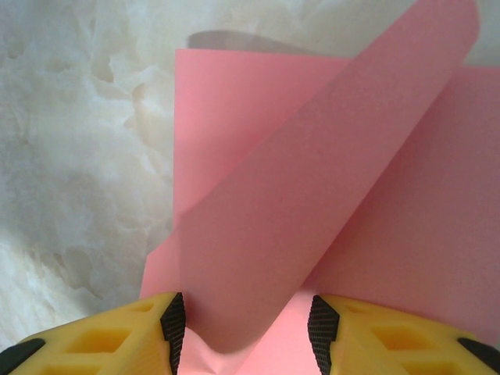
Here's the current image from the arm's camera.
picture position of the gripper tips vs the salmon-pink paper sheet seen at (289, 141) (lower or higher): Lower.
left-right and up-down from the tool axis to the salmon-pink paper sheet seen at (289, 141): Right: 1 cm, up: 5 cm.
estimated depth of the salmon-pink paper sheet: 8 cm.
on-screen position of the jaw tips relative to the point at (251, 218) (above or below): Below.
